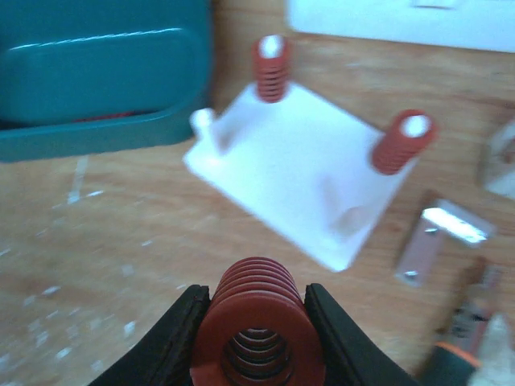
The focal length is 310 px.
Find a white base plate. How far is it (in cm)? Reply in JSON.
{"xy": [294, 166], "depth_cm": 26.3}
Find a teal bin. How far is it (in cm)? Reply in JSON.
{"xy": [102, 75], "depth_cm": 31.4}
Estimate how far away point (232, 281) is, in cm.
8.9
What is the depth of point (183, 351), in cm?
6.5
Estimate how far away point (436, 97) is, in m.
0.298
